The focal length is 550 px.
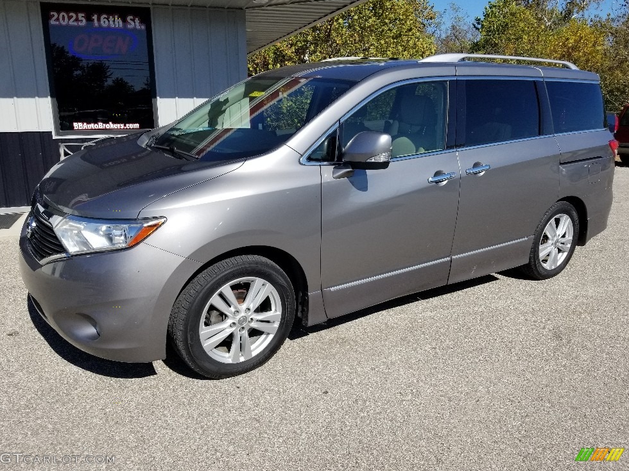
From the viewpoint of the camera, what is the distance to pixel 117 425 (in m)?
2.89

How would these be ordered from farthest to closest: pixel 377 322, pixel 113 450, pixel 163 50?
pixel 163 50 > pixel 377 322 > pixel 113 450

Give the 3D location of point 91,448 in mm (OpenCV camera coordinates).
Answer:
(-1096, 1047, 2707)

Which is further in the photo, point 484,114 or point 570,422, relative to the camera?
point 484,114

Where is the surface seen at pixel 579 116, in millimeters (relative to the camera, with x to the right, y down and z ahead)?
(2421, -1089, 5018)

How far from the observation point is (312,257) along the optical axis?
11.1 feet

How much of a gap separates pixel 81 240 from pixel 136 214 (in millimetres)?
341

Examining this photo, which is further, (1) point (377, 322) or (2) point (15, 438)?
(1) point (377, 322)

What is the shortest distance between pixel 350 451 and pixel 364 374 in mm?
735

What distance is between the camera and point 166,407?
3.05m

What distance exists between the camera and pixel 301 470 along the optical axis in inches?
102

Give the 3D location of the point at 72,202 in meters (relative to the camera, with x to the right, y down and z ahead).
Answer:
(-1.35, -0.19, 3.05)

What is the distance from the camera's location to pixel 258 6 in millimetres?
7887

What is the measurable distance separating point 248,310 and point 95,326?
2.75 ft

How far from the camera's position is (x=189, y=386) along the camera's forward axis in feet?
10.7

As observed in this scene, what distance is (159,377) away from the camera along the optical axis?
132 inches

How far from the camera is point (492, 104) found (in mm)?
4278

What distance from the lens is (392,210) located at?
3.63 metres

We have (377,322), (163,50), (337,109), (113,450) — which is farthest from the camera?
(163,50)

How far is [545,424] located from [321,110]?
2.22 m

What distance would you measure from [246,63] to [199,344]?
601cm

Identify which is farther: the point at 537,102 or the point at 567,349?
the point at 537,102

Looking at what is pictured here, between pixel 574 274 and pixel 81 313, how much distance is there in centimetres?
445
